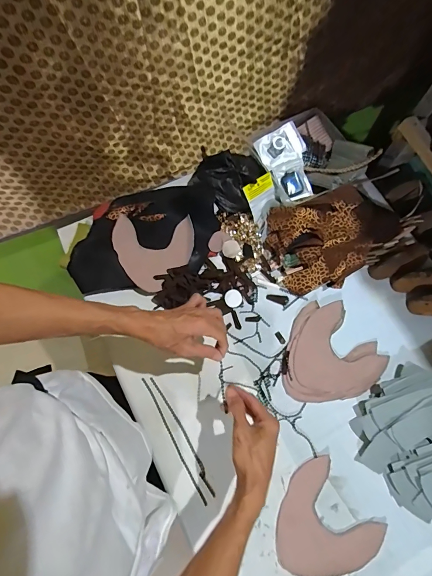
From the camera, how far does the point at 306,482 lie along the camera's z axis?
583mm

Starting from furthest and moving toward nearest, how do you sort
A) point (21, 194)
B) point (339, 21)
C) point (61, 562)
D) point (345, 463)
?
point (21, 194) → point (339, 21) → point (345, 463) → point (61, 562)

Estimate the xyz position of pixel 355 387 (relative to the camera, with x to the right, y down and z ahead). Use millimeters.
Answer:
(261, 187, 629)

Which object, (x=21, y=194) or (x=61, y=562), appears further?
(x=21, y=194)

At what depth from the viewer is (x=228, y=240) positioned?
27.63 inches

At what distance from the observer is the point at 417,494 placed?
21.67 inches

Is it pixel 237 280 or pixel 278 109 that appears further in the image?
pixel 278 109

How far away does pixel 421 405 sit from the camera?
22.65 inches

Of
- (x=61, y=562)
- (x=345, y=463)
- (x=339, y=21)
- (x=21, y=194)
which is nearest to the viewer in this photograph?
(x=61, y=562)

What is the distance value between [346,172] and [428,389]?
1.450ft

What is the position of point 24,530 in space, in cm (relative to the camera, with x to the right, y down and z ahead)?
(-13.7, 17.3, 24.0)

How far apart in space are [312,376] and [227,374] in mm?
162

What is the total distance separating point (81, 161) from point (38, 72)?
21.0 cm

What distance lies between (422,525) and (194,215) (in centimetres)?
69.8

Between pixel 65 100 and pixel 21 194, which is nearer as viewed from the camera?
pixel 65 100

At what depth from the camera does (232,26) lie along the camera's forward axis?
590 mm

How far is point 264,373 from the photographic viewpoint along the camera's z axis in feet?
2.099

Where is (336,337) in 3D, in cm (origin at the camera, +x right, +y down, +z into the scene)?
(23.8, 9.8, 66.5)

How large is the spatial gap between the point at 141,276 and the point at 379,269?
48.0cm

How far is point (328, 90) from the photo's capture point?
2.688 feet

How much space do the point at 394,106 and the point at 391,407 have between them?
2.829 ft

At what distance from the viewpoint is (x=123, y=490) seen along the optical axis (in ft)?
1.287

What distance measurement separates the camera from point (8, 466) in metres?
0.263
